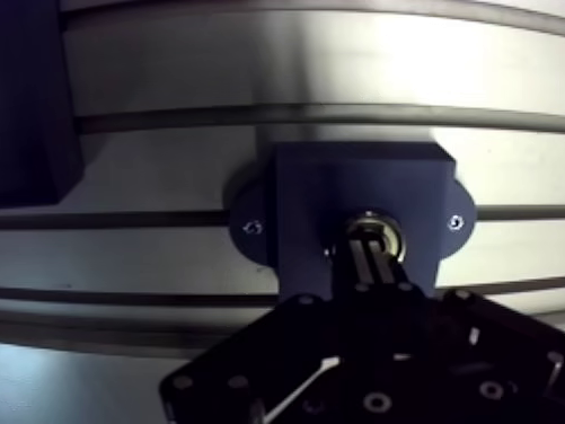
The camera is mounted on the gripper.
- is the housing near (318, 192) closer than 90 millimetres to the camera
Write 1 for yes and 0 for no.
- 0
- Guess how far the bearing near (388, 231) is from the lens.
- 175 millimetres
- In this picture, how far from the camera is the slotted table near (261, 89)?
- 179 millimetres
- In this picture, how far from the camera is pixel (16, 199)?
- 172 millimetres
